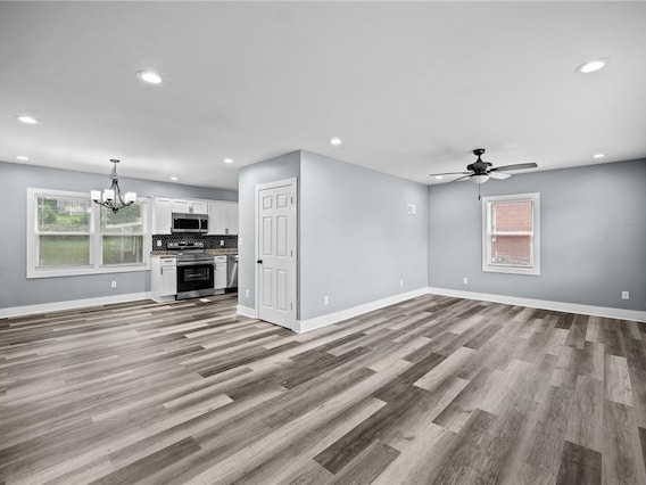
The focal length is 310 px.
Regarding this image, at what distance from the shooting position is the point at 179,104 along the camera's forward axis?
9.69 feet

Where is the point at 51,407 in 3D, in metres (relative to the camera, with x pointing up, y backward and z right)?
(-1.32, -2.58, -2.17)

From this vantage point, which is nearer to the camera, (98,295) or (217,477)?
(217,477)

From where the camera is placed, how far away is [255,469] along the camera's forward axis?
1822 millimetres

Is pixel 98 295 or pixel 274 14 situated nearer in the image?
pixel 274 14

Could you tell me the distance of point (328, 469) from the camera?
180 centimetres

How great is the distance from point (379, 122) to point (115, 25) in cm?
235

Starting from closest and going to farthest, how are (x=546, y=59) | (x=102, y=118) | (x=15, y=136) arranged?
1. (x=546, y=59)
2. (x=102, y=118)
3. (x=15, y=136)

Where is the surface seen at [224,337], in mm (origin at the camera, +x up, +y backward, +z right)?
(-1279, -4236, -1317)

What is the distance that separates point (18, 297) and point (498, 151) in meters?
8.01

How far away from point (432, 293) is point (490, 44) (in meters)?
5.87

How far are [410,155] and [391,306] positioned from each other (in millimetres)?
2814

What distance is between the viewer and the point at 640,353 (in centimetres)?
339

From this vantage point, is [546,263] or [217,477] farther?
[546,263]

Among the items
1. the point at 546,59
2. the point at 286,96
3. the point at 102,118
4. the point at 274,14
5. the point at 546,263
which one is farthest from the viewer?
the point at 546,263

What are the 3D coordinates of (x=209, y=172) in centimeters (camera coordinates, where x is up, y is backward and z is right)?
(133, -597, -213)

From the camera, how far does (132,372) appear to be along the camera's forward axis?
318cm

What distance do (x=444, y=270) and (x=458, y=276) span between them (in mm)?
354

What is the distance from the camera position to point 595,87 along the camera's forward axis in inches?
97.8

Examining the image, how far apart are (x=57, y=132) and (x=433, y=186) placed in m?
6.62

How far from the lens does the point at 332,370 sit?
313 centimetres

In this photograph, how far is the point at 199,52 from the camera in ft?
6.98

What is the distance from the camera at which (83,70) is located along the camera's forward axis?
7.77 ft
